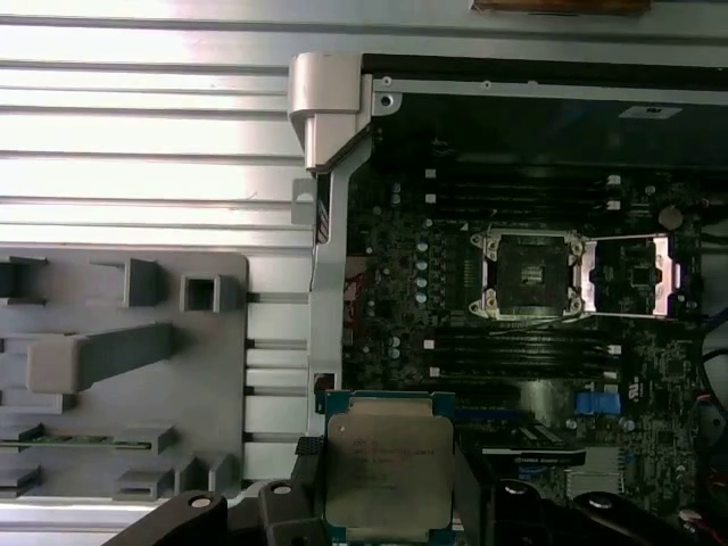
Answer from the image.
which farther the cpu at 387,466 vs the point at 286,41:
point at 286,41
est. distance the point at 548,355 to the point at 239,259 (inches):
10.6
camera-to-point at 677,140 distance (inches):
11.8
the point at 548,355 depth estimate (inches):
14.4
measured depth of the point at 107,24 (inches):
15.6
